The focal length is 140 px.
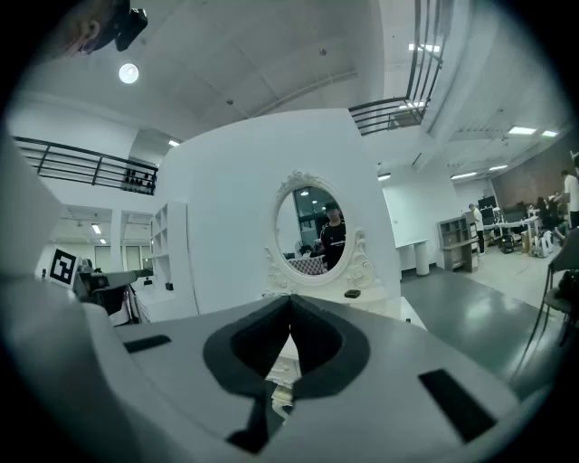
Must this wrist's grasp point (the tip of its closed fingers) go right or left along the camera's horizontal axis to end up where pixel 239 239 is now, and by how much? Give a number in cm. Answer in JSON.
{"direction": "left", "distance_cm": 39.3}

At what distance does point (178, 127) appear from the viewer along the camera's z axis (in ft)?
9.708

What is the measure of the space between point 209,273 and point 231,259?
397mm

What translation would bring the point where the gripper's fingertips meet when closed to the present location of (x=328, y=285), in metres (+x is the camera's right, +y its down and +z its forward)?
(0.231, 0.265, 0.620)

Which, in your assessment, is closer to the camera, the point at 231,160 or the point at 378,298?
the point at 378,298

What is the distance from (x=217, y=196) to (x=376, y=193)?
51.17 inches

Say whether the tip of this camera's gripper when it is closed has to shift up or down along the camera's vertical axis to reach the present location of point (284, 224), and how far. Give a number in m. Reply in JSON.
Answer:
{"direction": "up", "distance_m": 0.085}

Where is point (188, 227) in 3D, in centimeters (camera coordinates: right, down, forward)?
(-123.5, -2.5, 145.2)

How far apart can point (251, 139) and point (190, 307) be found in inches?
75.73

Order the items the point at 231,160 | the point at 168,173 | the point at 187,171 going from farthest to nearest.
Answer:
1. the point at 168,173
2. the point at 187,171
3. the point at 231,160

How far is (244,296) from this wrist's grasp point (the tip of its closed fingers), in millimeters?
1092

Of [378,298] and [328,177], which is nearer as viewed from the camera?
[378,298]

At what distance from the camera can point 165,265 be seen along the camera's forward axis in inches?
57.81

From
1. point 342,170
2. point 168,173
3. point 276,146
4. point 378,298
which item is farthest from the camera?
point 168,173

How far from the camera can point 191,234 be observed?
1.414 m

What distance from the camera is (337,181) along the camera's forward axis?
75.0 centimetres

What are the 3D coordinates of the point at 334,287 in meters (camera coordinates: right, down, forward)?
(0.253, 0.325, 0.714)

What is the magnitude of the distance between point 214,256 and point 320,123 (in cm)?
143.0

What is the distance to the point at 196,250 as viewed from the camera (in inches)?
53.04

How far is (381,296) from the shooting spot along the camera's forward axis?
524 mm

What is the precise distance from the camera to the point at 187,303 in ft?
4.141

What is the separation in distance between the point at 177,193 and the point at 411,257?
15.852 feet

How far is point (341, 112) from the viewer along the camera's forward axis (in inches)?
29.94

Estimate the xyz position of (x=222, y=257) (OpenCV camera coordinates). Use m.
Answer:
(-0.607, 0.251, 1.146)

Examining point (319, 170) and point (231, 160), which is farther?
point (231, 160)

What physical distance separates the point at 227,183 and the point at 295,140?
701mm

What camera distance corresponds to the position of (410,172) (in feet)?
8.229
